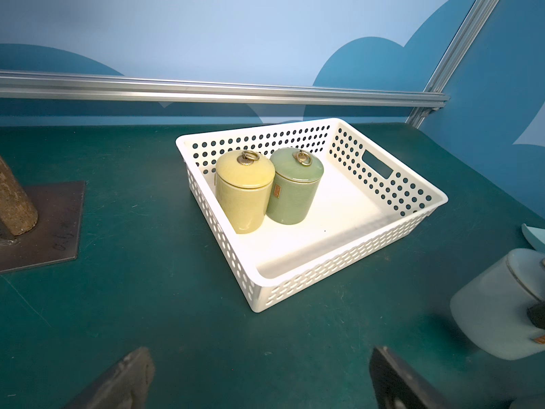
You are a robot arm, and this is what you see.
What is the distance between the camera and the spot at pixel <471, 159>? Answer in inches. 26.1 in
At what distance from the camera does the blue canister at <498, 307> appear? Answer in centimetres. 22.9 cm
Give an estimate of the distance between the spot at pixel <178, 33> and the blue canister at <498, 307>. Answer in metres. 0.592 m
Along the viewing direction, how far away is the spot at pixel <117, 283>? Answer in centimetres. 24.6 cm
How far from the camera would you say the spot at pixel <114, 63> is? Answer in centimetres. 42.6 cm
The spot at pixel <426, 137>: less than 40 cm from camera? No
